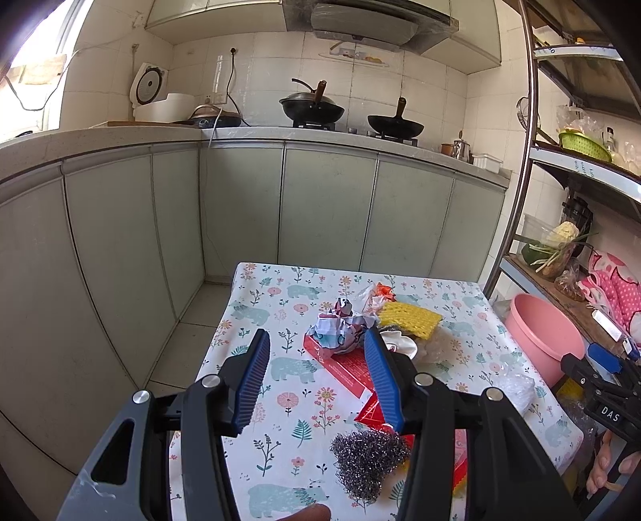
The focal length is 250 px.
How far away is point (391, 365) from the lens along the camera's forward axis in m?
0.087

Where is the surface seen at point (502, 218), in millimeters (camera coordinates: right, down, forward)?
(1013, -300, 1060)

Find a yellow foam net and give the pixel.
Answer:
[408,318]

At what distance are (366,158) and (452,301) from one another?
0.741m

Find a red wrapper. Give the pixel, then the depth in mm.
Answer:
(344, 368), 259 mm

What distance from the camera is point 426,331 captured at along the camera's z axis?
26.1 centimetres

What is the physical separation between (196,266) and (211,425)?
3.722 feet

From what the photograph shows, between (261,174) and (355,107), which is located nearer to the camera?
(261,174)

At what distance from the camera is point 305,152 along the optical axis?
0.927 meters

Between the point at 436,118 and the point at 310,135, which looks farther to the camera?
the point at 436,118

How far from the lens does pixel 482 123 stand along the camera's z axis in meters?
1.115

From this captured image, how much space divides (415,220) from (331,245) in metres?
0.420

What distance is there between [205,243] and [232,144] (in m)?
0.482

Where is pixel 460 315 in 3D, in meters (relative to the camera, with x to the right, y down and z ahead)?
(0.266, 0.080, 0.406)

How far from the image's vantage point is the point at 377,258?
1.179 meters

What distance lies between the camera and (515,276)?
601mm

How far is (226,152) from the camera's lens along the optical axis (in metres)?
0.900

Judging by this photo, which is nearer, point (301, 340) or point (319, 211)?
point (301, 340)

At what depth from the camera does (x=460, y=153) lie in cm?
115.5
